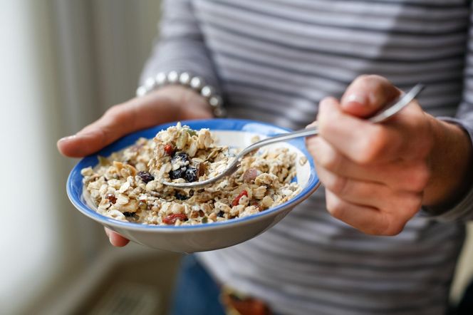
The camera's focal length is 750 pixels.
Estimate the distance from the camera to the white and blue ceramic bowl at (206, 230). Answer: The white and blue ceramic bowl at (206, 230) sits about 444 millimetres away.
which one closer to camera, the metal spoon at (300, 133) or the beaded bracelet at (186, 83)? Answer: The metal spoon is in front.
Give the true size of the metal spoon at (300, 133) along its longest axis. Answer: around 156 millimetres
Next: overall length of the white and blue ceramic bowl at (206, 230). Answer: Around 150 millimetres, longest side.
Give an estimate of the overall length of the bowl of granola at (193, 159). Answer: About 171 millimetres.
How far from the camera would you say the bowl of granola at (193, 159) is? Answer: It's roughly 514 millimetres from the lens.
